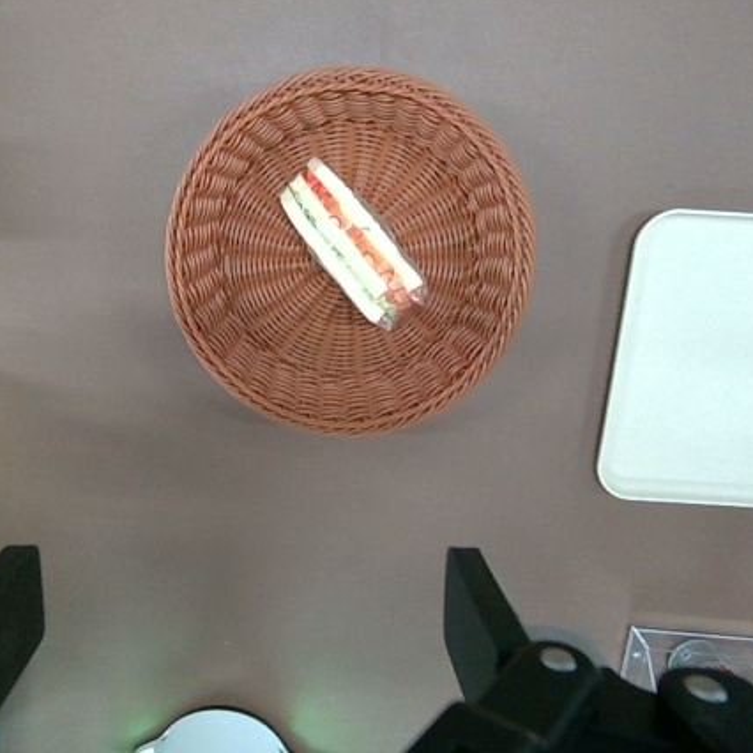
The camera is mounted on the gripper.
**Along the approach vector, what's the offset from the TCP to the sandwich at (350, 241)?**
Counting only the direction the gripper points, the sandwich at (350, 241) is ahead of the jaw tips by 35.8cm.

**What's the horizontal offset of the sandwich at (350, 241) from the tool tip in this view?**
The sideways correction needed to align the end effector with the sandwich at (350, 241) is 5.2cm to the right.

